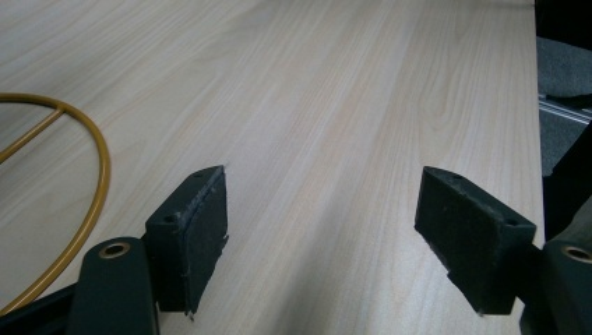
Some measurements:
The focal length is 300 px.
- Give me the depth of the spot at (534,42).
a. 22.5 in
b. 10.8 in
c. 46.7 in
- b. 10.8 in
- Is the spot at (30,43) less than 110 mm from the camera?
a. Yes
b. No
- b. No
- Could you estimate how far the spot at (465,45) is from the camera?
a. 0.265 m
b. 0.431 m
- a. 0.265 m
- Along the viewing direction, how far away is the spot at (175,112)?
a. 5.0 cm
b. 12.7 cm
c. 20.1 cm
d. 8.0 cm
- c. 20.1 cm
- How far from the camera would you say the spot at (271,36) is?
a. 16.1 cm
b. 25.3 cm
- b. 25.3 cm
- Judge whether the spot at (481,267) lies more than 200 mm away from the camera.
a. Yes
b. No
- b. No
